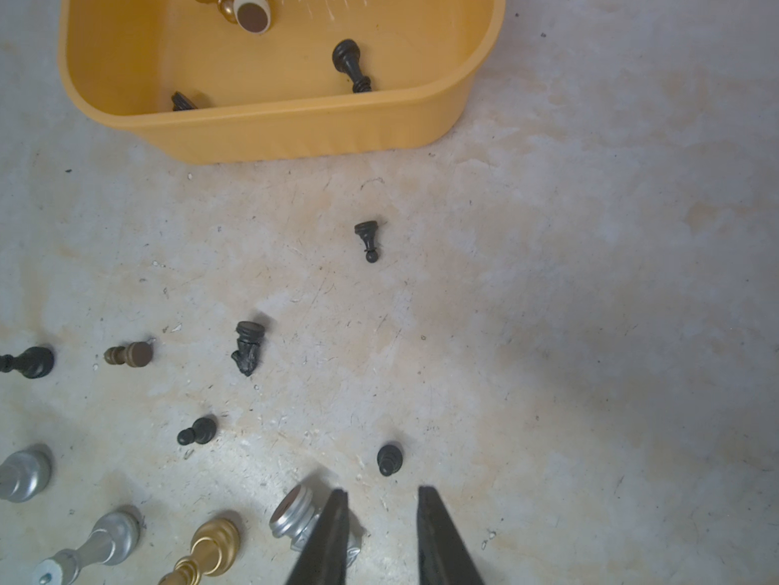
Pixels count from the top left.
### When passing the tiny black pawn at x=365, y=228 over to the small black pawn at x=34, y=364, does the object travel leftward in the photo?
yes

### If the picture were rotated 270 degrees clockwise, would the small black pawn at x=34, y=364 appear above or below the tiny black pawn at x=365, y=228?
below

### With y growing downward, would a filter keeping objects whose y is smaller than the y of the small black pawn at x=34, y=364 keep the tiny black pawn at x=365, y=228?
yes

